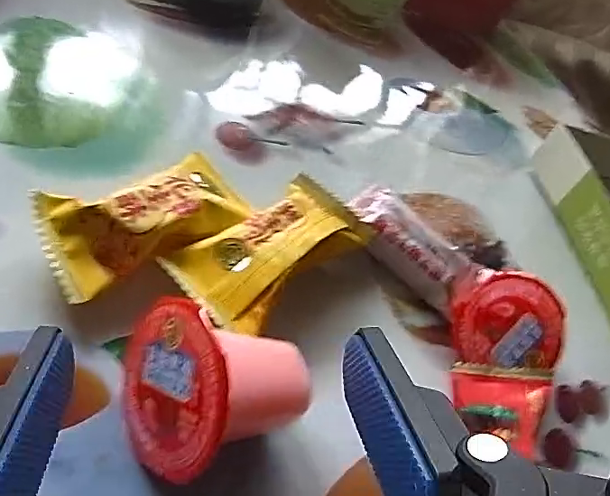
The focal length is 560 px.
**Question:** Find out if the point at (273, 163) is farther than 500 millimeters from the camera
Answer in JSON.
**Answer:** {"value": false}

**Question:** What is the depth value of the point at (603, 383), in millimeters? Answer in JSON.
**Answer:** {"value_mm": 247}

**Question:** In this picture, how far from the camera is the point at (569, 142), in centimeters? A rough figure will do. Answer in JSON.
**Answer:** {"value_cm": 30}

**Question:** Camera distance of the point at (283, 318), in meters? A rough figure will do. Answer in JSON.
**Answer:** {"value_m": 0.19}

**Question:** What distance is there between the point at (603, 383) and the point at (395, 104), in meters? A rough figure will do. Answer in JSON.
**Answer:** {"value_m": 0.19}

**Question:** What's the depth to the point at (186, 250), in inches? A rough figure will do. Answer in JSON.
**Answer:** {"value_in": 7}

